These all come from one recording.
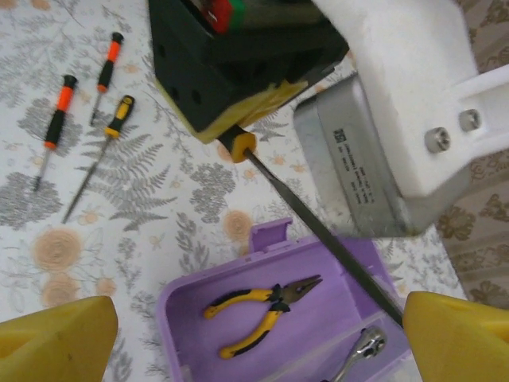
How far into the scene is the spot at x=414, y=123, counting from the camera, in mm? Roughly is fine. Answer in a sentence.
Measured from the camera, the spot at x=414, y=123 is 69mm away.
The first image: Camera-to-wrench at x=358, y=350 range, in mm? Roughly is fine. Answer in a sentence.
The camera's distance to the wrench at x=358, y=350 comes out to 293mm.
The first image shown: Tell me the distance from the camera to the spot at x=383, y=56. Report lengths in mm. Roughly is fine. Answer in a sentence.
The camera's distance to the spot at x=383, y=56 comes out to 68mm.
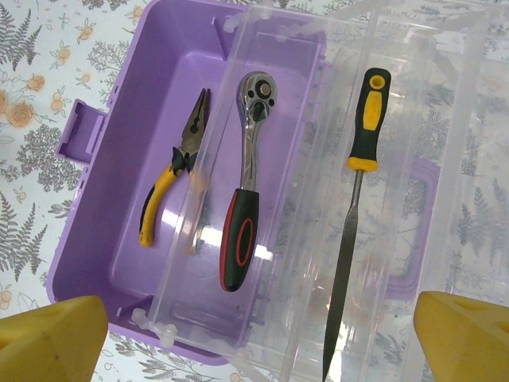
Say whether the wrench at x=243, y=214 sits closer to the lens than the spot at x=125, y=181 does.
yes
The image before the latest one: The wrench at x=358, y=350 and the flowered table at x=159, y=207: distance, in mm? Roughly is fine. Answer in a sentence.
The estimated distance from the flowered table at x=159, y=207 to the wrench at x=358, y=350 is 255mm.
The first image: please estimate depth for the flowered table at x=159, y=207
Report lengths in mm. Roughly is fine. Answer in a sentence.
The estimated depth of the flowered table at x=159, y=207 from the camera is 357mm.
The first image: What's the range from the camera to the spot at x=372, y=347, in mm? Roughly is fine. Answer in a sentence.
The spot at x=372, y=347 lies at roughly 298mm from the camera.
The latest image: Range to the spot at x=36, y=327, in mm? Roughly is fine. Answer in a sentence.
The photo places the spot at x=36, y=327 at a depth of 70mm.
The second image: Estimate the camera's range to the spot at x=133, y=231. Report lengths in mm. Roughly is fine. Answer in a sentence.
Seen from the camera, the spot at x=133, y=231 lies at a depth of 295mm.
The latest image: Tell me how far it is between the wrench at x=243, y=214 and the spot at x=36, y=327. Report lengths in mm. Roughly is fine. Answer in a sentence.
As the crow flies, the wrench at x=243, y=214 to the spot at x=36, y=327 is 135mm.
